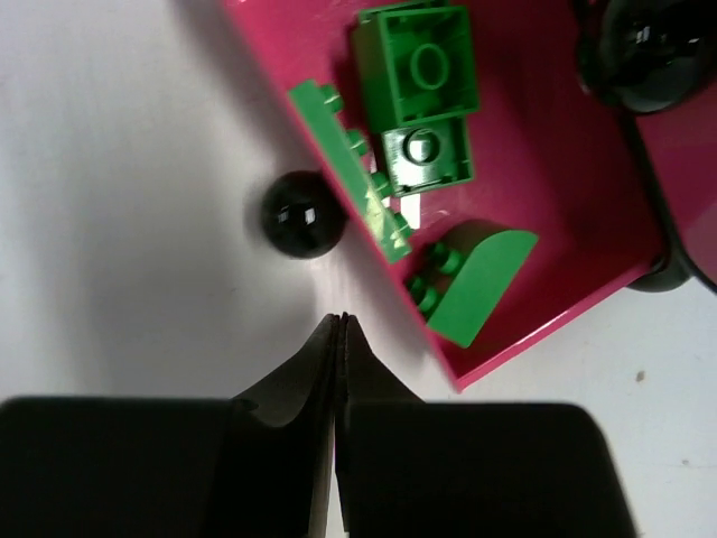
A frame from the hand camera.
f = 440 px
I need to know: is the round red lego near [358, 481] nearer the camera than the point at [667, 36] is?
Round red lego not found

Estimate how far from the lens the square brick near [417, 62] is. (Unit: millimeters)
144 mm

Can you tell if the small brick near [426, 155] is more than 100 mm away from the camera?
Yes

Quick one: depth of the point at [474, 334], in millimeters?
162 mm

